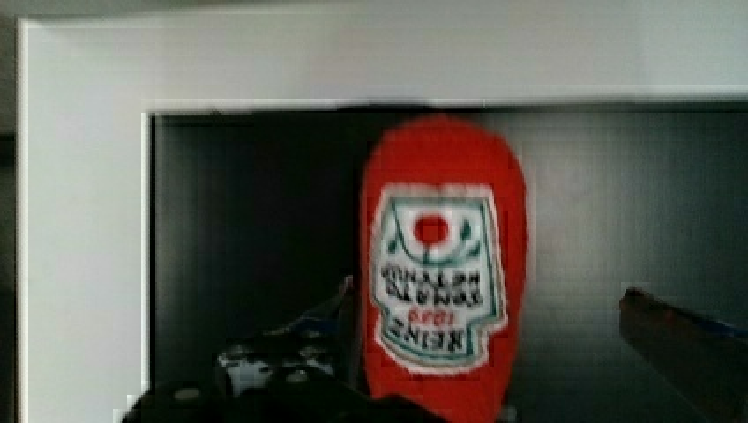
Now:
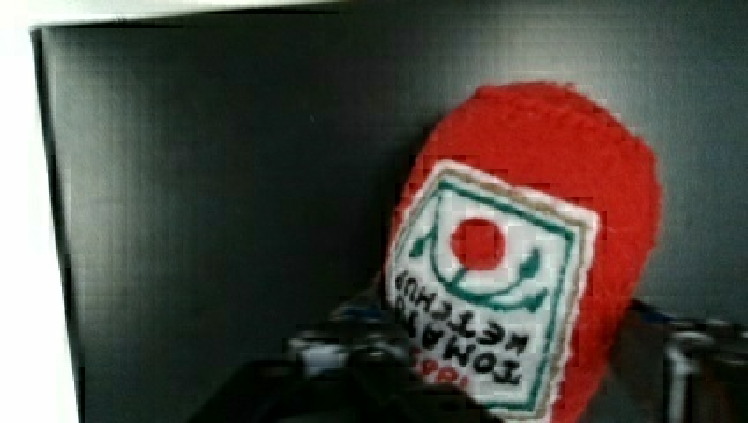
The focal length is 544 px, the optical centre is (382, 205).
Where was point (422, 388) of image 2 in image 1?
on the gripper
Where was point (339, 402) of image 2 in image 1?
on the gripper
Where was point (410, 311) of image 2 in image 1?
moved
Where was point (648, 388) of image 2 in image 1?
on the gripper
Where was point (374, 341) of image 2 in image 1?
on the gripper
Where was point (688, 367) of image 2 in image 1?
on the gripper
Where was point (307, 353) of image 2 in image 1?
on the gripper
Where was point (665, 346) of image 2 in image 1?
on the gripper
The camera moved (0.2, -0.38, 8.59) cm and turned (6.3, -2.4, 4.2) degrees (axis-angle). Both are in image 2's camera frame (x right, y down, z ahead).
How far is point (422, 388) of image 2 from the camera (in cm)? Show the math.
Match in image 1: it moves with the camera, so can't triangulate
Estimated depth ≈ 9.0 cm
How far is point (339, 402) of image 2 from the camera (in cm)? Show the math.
Match in image 1: it moves with the camera, so can't triangulate
Estimated depth ≈ 10.3 cm
